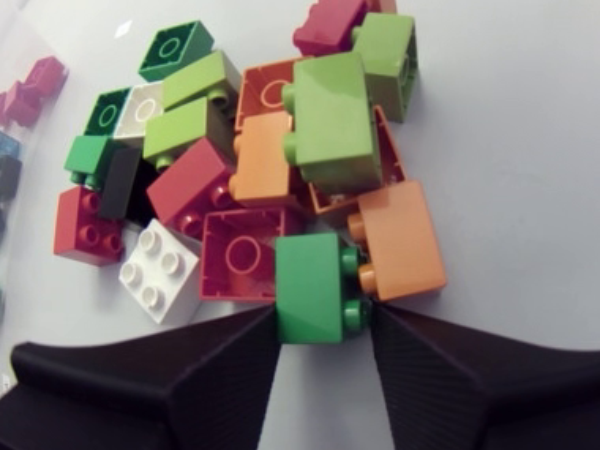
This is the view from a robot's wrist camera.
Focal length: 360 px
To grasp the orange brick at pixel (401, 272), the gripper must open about 1.9 centimeters.
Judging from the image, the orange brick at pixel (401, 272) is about 3.1 centimeters long.
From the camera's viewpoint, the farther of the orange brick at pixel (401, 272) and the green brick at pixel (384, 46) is the green brick.
